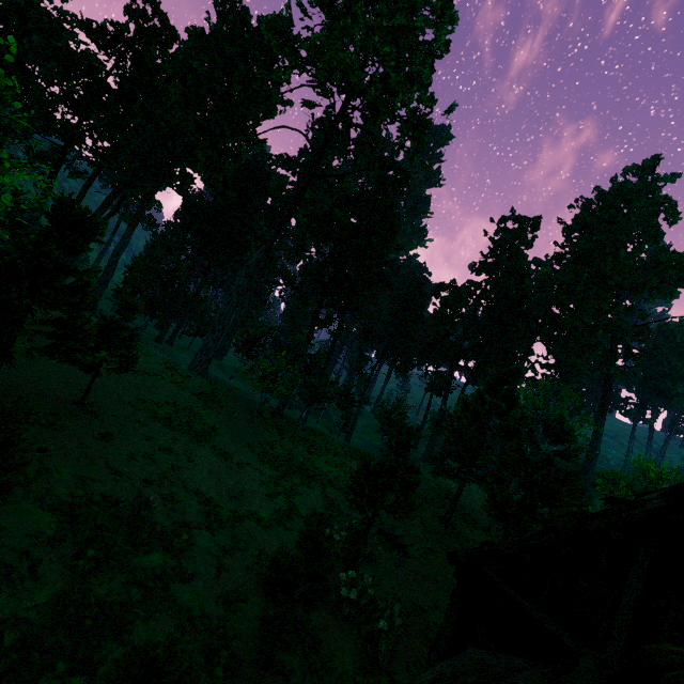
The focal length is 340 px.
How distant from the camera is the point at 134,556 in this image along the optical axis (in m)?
9.54

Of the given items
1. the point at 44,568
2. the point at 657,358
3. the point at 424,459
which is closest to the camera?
the point at 44,568

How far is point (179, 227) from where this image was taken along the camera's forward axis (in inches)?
1556

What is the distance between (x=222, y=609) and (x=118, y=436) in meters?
10.5

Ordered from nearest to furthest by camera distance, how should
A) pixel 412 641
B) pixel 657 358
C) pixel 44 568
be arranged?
1. pixel 44 568
2. pixel 412 641
3. pixel 657 358

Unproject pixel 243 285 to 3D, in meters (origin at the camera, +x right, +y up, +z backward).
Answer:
(-9.53, 5.41, -32.97)

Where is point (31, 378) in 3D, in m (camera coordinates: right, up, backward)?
(-16.68, -1.98, -18.38)

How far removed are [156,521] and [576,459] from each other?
685 inches

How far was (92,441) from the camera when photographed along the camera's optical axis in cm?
1457

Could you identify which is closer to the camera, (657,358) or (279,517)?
(279,517)

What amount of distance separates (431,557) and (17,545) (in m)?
16.3

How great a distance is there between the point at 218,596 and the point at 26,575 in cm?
444

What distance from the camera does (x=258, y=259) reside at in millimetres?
33562

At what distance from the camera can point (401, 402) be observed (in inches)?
1725

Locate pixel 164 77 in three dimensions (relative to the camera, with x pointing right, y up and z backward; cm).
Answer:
(-1759, 2615, -3381)

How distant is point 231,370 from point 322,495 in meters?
33.7

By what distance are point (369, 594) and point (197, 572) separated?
5617 millimetres

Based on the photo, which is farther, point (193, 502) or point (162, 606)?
point (193, 502)

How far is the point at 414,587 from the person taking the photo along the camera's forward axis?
1430 centimetres

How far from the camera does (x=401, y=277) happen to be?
66.2 meters

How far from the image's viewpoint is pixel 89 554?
852 cm

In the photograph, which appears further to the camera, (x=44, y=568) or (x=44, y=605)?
(x=44, y=568)

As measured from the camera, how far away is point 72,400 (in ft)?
58.6
